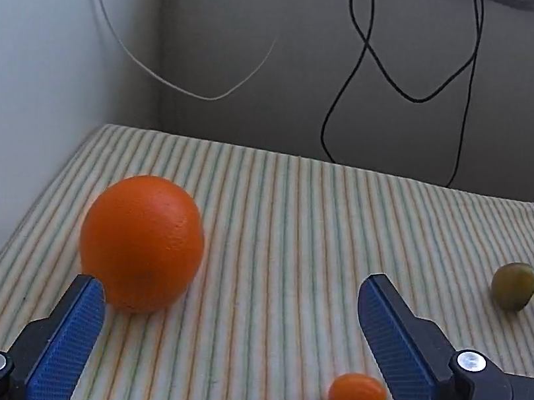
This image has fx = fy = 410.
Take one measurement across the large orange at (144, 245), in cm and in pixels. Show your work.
True size ≈ 6.2 cm
Edge pixels: (95, 199), (188, 286)
Size in pixels = √((188 - 95)² + (286 - 199)²) = 127 px
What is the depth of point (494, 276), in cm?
22.8
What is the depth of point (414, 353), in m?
0.075
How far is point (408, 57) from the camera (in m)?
0.446
